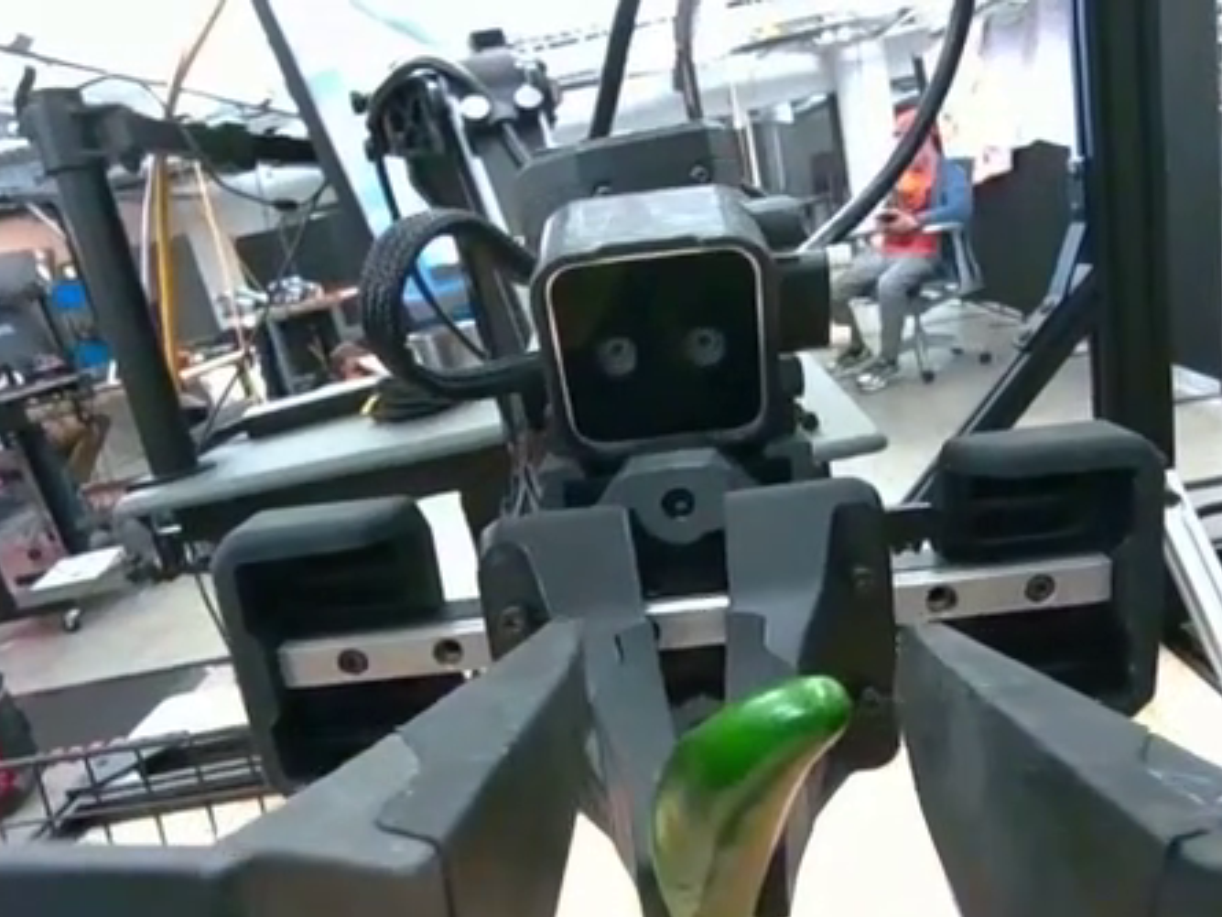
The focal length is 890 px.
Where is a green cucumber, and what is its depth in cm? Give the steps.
Pixel: (745, 756)
Edges: (663, 769), (784, 821)
Size in pixels = √((784 - 663)² + (821 - 769)²) = 132 px
Physical size ≈ 1.4 cm
Depth = focal length × physical size / size in pixels = 890 × 1.4 / 132 = 9.4 cm
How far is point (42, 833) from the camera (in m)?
0.57
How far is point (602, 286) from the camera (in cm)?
17.8
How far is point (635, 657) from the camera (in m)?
0.14
